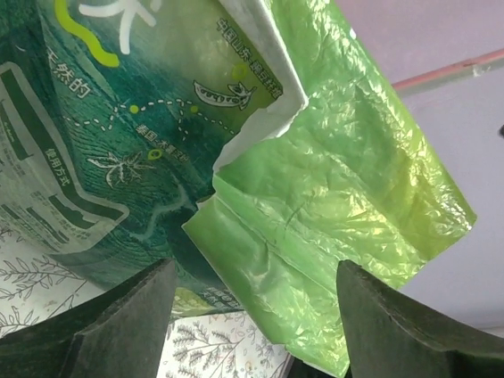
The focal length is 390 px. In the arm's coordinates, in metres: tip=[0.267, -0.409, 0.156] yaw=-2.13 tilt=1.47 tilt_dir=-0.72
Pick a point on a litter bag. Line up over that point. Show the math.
Litter bag: pixel (337, 192)
Where the gripper would land: (256, 266)
Error right in the picture ≈ 0.013 m
Error up in the picture ≈ 0.030 m
Picture right, in the arm's axes = (cos(yaw), sin(yaw)) = (cos(-2.13), sin(-2.13)) = (-0.531, -0.848)
Picture up, in the arm's axes = (-sin(yaw), cos(yaw)) = (0.848, -0.531)
Move = error right × picture right + error up × picture up = 0.013 × (-0.531, -0.848) + 0.030 × (0.848, -0.531) = (0.019, -0.027) m
Goal = tip + move = (0.267, -0.409) + (0.019, -0.027) = (0.286, -0.436) m
Distance to move = √(0.019² + (-0.027)²) = 0.033 m
Lined up already (within 0.02 m)? 0.033 ≥ 0.02, so no
